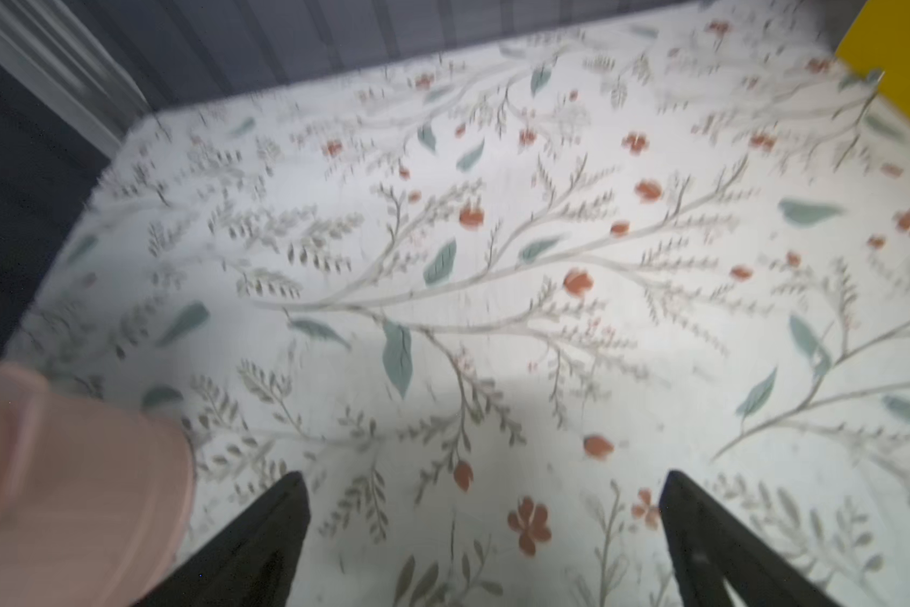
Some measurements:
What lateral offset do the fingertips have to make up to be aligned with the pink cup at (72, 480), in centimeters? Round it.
For the pink cup at (72, 480): 13 cm left.
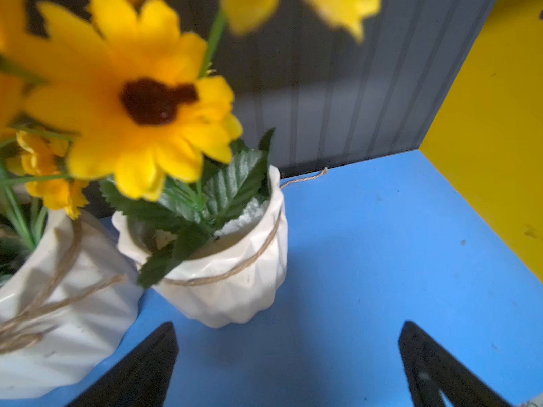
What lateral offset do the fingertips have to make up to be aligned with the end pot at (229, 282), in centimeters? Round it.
For the end pot at (229, 282): 3 cm left.
